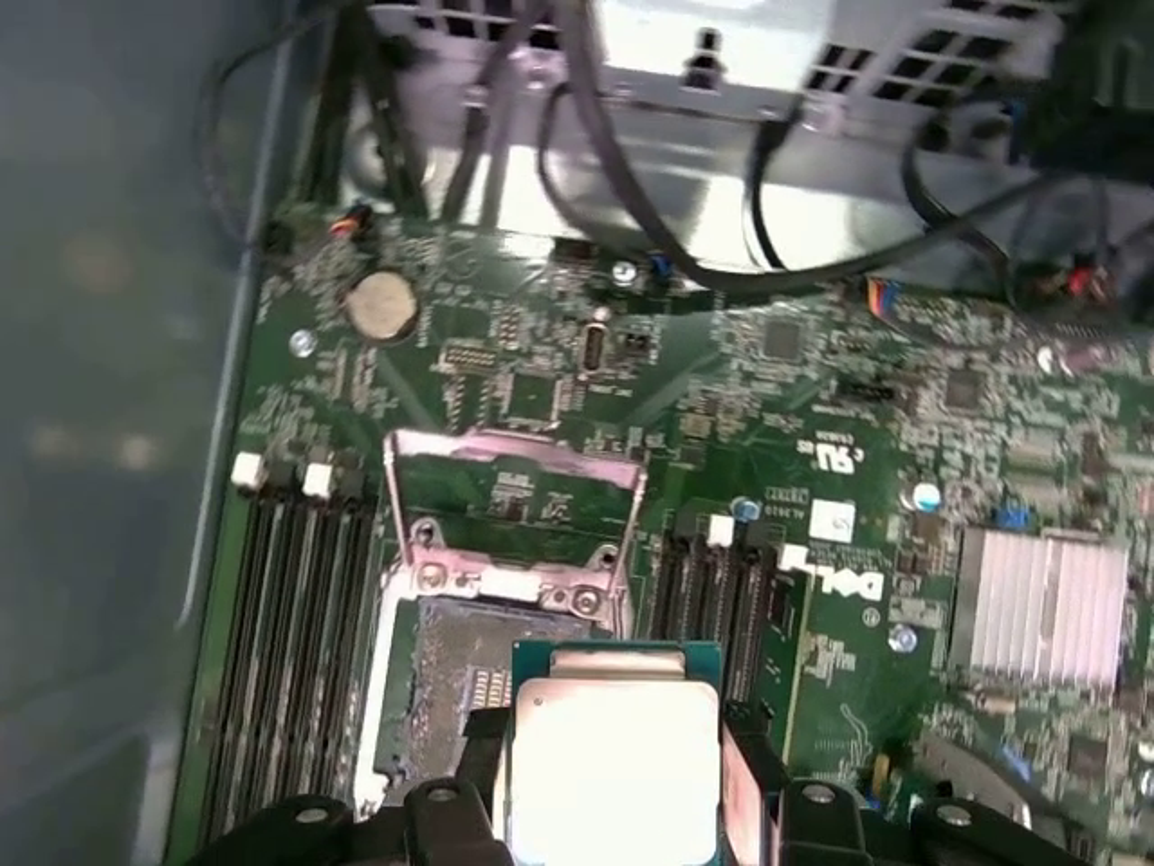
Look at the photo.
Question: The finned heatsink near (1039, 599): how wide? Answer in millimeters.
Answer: Approximately 47 millimeters.

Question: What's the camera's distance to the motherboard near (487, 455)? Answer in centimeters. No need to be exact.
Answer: Estimated at 22 centimeters.

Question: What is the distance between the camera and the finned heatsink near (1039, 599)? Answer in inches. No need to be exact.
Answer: I'd say 8 inches.

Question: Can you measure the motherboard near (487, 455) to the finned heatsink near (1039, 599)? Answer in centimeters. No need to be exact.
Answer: Roughly 17 centimeters in a straight line.

